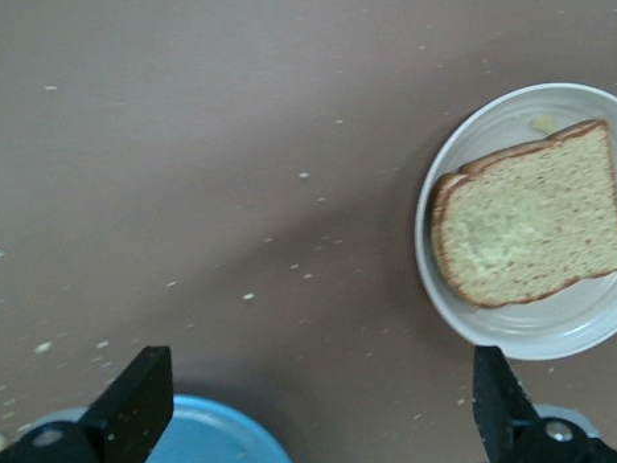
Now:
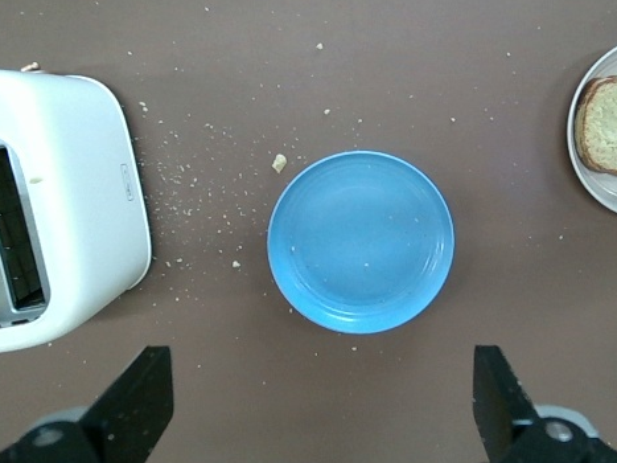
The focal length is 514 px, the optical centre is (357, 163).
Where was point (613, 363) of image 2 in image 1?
out of view
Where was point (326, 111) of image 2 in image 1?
[44, 347]
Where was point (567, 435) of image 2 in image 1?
on the gripper
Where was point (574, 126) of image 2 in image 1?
[430, 253]
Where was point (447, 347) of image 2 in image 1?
out of view
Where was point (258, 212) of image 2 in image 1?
out of view
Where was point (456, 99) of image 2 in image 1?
[244, 266]
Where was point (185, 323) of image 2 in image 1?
out of view
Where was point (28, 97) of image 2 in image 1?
out of view
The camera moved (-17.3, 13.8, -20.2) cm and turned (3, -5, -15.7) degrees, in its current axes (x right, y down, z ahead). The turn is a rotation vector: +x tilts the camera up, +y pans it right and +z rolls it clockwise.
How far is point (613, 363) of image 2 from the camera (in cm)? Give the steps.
Same point in image 1: out of view, so can't triangulate
Depth ≈ 59.1 cm
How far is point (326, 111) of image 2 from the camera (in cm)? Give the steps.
Same point in image 1: (44, 347)
Lens distortion: small
With the camera's turn undone = (44, 347) rotated by (-3, 5, 15.7) degrees = (58, 284)
Disparity in x = 58 - 326 = -268 px
Pixels from centre = 58 - 357 = -299 px
Depth = (focal length × move right - pixels from centre × move ahead) / disparity = (514 × (-17.3) - (-299) × (-20.2)) / (-268) = (-8892.2 - 6039.8) / (-268) = -14932 / (-268) = 55.7 cm
